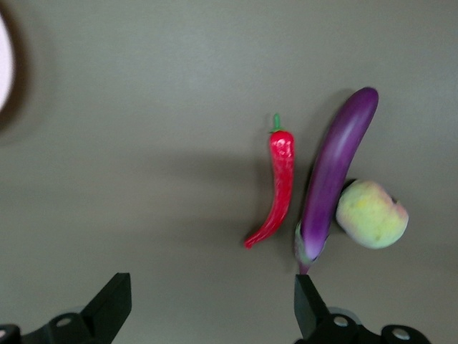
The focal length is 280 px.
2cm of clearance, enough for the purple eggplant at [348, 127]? No.
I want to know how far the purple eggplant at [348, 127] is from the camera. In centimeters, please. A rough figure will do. 31
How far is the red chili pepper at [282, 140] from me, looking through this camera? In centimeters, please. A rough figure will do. 32
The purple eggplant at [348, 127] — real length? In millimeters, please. 222
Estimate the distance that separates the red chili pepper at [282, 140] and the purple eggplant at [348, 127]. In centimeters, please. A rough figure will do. 7
